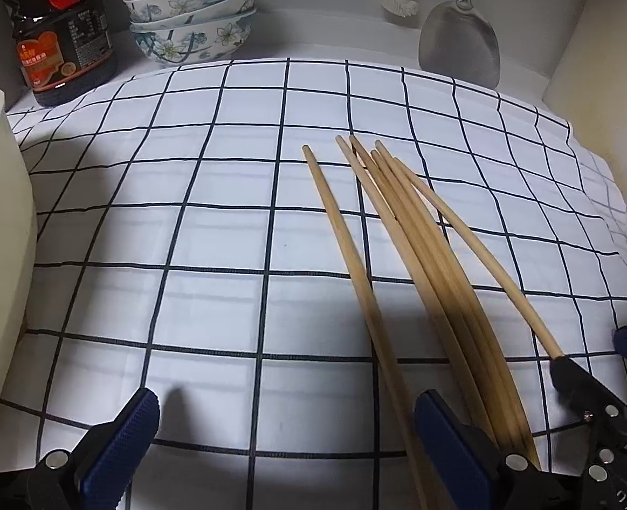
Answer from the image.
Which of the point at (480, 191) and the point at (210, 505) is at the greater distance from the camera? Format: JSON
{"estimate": "point at (480, 191)"}
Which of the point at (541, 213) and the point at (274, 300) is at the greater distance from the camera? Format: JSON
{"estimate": "point at (541, 213)"}
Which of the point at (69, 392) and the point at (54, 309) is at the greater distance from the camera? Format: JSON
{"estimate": "point at (54, 309)"}
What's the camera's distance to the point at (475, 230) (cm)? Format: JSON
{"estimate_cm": 18.0}
